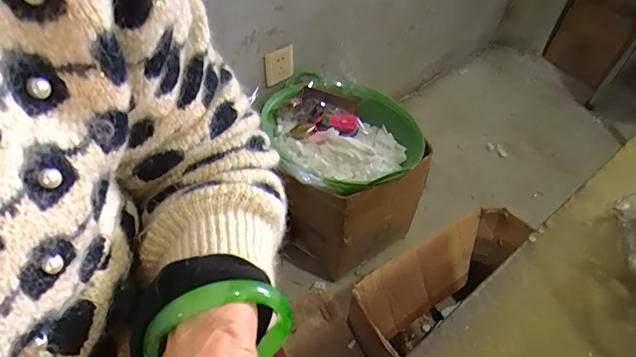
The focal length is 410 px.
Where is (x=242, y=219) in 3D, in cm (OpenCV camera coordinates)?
(-4.7, 2.6, 25.7)

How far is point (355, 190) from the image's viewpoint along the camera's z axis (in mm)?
870

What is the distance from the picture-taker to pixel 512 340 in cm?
27.3

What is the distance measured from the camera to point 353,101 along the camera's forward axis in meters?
1.116

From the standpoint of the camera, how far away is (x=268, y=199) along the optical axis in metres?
0.269

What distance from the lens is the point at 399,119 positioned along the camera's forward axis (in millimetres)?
1037

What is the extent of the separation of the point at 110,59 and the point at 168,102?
0.064 m

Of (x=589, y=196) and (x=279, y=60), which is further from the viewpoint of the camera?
(x=279, y=60)

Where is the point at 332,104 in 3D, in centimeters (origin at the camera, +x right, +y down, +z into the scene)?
(3.6, -18.8, 105.5)

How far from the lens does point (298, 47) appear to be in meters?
1.066

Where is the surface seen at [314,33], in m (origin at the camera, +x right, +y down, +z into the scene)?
(-0.009, -0.364, 1.035)

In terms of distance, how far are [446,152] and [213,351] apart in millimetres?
1406

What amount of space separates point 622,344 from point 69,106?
350mm

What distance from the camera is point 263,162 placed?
0.970ft

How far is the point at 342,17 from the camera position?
39.75 inches

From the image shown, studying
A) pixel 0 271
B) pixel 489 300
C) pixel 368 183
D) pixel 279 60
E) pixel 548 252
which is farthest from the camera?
pixel 279 60

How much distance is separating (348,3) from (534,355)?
887 millimetres

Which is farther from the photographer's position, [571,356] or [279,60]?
[279,60]

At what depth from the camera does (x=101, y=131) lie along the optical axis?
181mm

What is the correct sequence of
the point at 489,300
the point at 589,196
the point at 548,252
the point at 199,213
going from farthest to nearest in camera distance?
the point at 589,196, the point at 548,252, the point at 489,300, the point at 199,213

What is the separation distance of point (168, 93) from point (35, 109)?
7.6 centimetres

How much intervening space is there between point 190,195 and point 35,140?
103mm

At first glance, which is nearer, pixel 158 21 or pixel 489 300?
pixel 158 21
